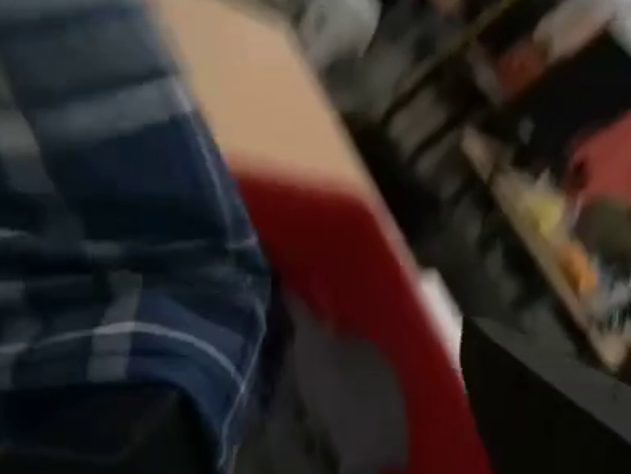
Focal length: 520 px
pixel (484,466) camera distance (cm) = 63.3
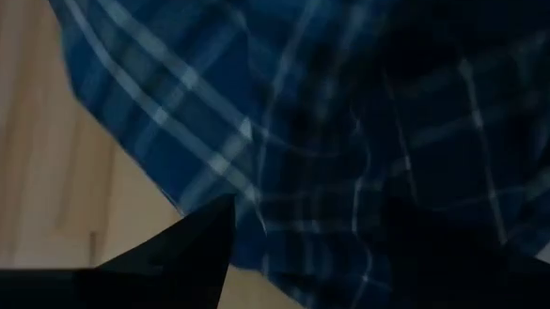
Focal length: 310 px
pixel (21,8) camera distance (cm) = 22.9
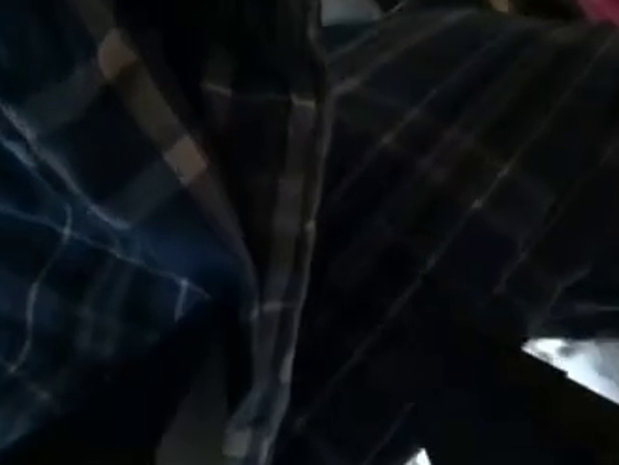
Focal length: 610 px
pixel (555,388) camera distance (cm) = 7.3
